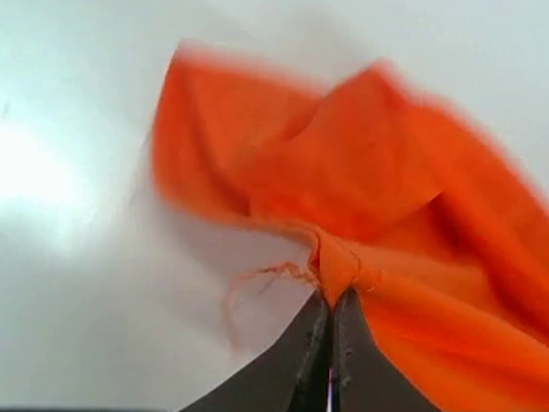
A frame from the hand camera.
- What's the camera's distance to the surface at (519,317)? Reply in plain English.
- Measured from the camera, the surface at (519,317) is 38cm away.
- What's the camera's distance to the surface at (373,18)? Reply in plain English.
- Measured from the camera, the surface at (373,18) is 41cm away.
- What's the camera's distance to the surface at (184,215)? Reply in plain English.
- Measured from the camera, the surface at (184,215) is 36cm away.
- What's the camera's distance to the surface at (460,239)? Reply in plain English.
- Measured from the camera, the surface at (460,239) is 37cm away.
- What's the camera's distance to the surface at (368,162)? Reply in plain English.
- Measured from the camera, the surface at (368,162) is 34cm away.
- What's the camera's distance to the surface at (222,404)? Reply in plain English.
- Measured from the camera, the surface at (222,404) is 8cm away.
